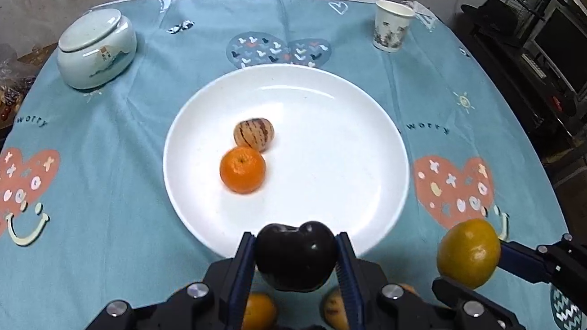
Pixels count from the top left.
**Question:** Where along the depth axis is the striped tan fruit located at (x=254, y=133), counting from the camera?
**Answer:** 268mm

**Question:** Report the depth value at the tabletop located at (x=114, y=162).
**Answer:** 268mm

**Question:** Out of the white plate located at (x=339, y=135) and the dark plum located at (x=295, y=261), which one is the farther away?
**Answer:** The white plate

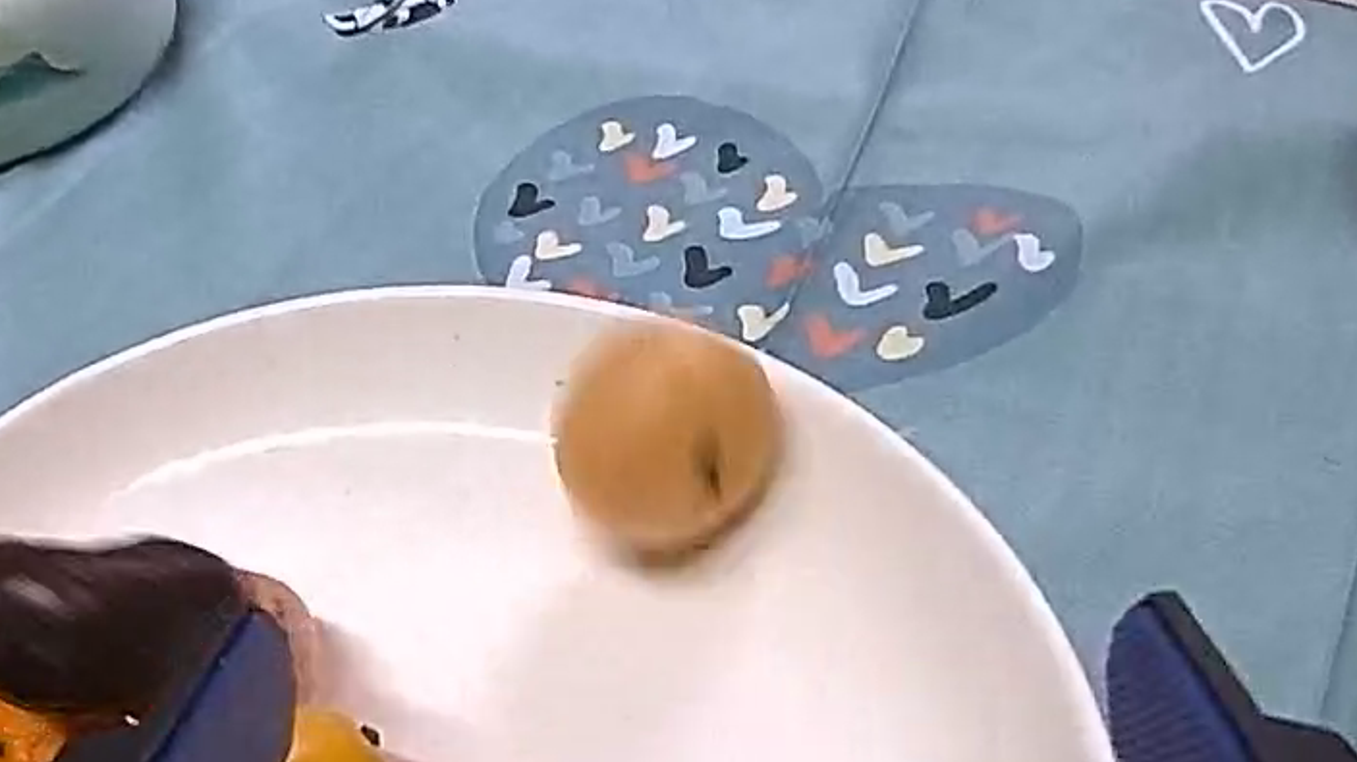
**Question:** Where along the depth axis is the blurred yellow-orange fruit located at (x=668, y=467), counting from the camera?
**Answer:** 221mm

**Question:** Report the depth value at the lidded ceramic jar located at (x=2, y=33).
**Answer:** 330mm

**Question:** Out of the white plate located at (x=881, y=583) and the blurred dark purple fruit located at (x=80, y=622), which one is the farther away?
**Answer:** The white plate

